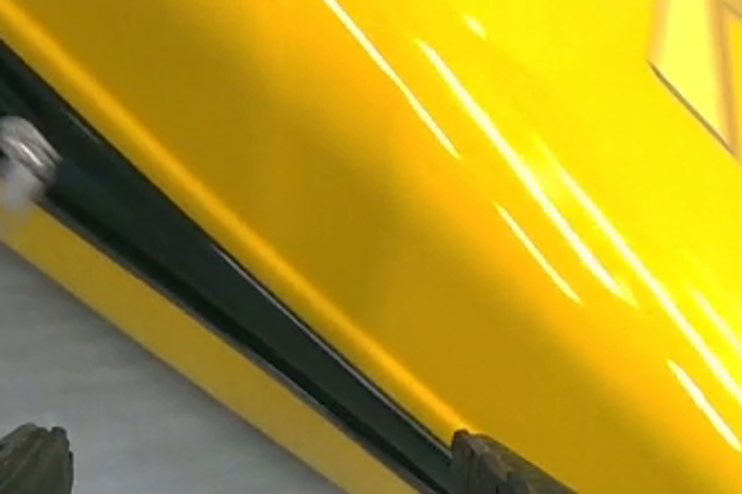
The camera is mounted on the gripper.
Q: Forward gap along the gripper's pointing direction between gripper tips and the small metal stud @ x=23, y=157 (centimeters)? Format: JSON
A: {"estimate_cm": 12.4}
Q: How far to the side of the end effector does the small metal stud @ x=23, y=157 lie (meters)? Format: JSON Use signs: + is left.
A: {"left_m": 0.070}
